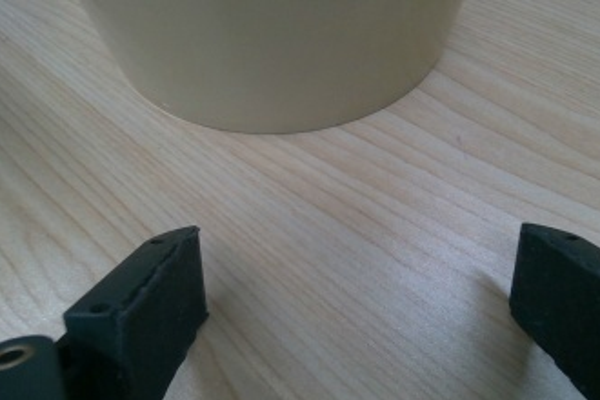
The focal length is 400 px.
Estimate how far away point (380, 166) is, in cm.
12.5
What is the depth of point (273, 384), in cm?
9.4
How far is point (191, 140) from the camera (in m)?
0.129
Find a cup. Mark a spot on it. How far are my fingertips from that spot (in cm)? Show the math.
Where the fingertips would meet: at (355, 241), depth ≈ 11.2 cm
Cup: at (250, 66), depth ≈ 10.7 cm
Ahead = object depth - fingertip depth = 10.7 - 11.2 = -0.5 cm
Right of the fingertips ≈ -2.9 cm
Down from the fingertips ≈ -4.8 cm
Straight-line distance = √(ahead² + right² + down²) = √((-0.5)² + (-2.9)² + (-4.8)²) = 5.6 cm
